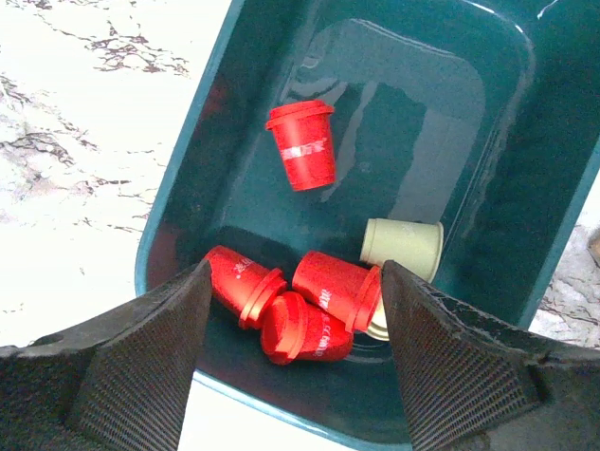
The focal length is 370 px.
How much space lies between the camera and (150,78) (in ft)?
0.735

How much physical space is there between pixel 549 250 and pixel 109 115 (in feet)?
0.798

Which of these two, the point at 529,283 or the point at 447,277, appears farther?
the point at 447,277

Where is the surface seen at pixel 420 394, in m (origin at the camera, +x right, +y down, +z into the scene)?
(0.033, 0.046, 0.099)

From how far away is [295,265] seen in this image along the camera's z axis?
0.218 m

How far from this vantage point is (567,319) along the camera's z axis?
0.215m

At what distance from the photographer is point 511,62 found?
207mm

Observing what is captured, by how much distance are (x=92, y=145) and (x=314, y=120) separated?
140 mm

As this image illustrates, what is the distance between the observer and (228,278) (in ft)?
0.631

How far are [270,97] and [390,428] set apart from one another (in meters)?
0.180

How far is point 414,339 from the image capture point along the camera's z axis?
104mm

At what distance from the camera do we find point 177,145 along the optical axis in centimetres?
15.7

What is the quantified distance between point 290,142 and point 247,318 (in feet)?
0.299

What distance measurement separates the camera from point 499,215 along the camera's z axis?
0.196 m

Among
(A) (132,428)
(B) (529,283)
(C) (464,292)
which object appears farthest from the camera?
(C) (464,292)

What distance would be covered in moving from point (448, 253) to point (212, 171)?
13.9 cm

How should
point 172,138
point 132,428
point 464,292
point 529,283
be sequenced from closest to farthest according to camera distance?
1. point 132,428
2. point 529,283
3. point 464,292
4. point 172,138

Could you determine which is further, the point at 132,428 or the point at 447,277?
the point at 447,277

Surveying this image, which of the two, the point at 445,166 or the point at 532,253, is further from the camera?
the point at 445,166

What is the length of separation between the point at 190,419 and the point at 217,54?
20.6cm

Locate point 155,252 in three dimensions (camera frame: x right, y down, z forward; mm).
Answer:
(-63, 12, 163)

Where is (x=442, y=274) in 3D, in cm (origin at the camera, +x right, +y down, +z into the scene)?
(8.2, 2.8, 21.3)

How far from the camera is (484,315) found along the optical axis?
92 mm
